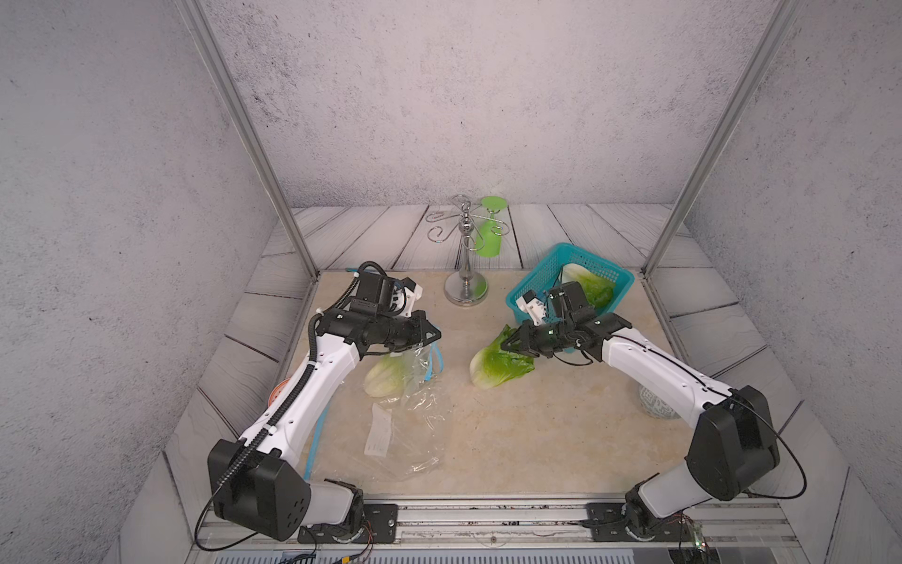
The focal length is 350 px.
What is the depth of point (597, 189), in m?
1.045
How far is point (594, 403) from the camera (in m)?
0.928
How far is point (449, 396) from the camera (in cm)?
94.1
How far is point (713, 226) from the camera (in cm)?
95.7
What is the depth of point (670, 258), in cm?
116.4
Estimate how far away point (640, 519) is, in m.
0.647
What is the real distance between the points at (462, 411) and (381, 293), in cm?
43.7
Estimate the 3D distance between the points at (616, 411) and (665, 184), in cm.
66.1
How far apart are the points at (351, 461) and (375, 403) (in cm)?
14.0
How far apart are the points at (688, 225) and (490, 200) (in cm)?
59.9
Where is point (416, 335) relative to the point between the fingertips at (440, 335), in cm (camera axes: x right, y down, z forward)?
-4.0, -1.1, -9.5
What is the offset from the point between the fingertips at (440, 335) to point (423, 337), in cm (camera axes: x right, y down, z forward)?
-2.5, -0.8, -10.7
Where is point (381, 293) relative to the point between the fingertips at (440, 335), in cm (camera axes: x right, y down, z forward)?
-9.4, -9.1, -15.1
